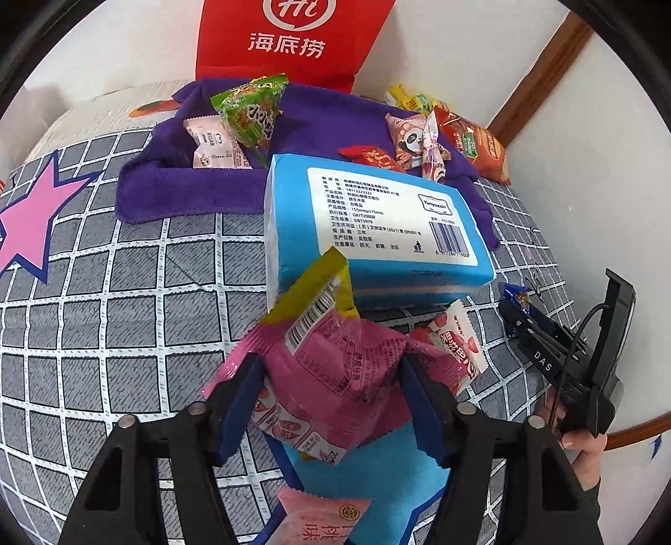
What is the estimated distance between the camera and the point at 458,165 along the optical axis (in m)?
0.27

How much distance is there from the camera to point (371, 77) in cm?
36.3

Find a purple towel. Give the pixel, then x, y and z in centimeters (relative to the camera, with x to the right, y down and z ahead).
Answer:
(189, 185), at (-9.5, -7.1, 14.4)

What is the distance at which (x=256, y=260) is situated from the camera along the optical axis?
6.62 inches

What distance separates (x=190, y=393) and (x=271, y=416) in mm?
50

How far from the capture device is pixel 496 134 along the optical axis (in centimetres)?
49.1

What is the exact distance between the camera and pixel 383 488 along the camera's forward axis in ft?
0.40

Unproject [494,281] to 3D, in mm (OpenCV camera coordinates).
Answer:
(182, -10, 244)

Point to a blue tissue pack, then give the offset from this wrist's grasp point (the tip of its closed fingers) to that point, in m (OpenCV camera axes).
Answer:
[378, 227], offset (0.026, -0.069, 0.004)

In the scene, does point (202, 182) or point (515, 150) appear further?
point (515, 150)

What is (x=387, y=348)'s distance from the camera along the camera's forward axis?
0.10 meters

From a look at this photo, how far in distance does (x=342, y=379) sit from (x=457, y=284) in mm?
108

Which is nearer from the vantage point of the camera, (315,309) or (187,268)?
(315,309)

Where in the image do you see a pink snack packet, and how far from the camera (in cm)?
(336, 369), 9.6 cm

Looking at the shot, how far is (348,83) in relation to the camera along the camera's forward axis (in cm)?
28.0

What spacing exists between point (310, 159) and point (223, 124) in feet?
0.36

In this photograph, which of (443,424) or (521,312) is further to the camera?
(521,312)

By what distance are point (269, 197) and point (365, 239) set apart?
0.06 m

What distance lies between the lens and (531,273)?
28.6 cm

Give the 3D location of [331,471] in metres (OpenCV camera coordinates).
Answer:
(0.000, 0.103, 0.120)
